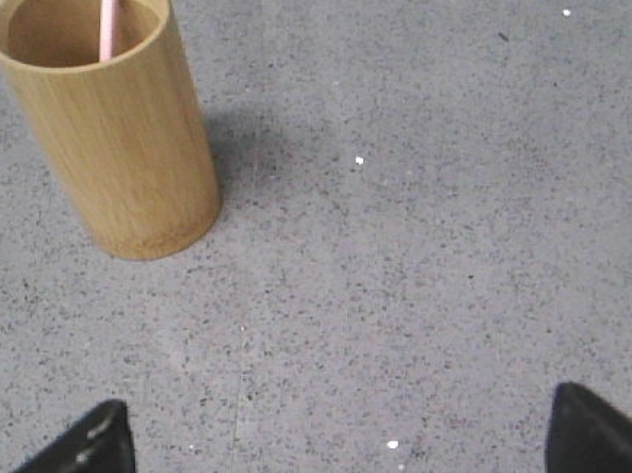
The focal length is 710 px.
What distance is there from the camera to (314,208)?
414 millimetres

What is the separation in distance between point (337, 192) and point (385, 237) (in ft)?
0.14

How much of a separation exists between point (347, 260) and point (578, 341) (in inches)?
4.92

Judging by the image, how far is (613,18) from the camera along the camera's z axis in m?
0.51

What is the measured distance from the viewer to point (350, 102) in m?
0.47

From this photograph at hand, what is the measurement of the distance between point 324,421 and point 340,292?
0.238 ft

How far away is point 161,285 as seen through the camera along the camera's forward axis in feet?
1.26

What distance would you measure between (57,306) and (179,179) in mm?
95

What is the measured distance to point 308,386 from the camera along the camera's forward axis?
13.54 inches

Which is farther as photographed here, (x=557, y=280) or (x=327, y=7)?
(x=327, y=7)

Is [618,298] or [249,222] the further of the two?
[249,222]

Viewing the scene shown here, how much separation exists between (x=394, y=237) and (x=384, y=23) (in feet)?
0.64

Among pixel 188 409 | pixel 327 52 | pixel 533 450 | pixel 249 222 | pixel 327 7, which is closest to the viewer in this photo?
pixel 533 450

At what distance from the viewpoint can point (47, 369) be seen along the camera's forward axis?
358 millimetres

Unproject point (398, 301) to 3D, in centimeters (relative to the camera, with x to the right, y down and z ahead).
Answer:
(4.3, 3.4, 37.1)

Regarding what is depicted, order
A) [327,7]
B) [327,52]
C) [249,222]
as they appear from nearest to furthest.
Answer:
1. [249,222]
2. [327,52]
3. [327,7]

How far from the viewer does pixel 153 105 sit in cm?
32.0

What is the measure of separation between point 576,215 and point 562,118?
8.0 centimetres

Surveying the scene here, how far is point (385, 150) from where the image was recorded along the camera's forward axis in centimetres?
44.0

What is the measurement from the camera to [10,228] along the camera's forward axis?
0.41 m

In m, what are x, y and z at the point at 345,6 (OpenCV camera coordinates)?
(0.022, -0.170, 0.533)

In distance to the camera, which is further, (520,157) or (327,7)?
(327,7)

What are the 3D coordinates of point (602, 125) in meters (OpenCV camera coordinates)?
(0.177, -0.069, 0.443)
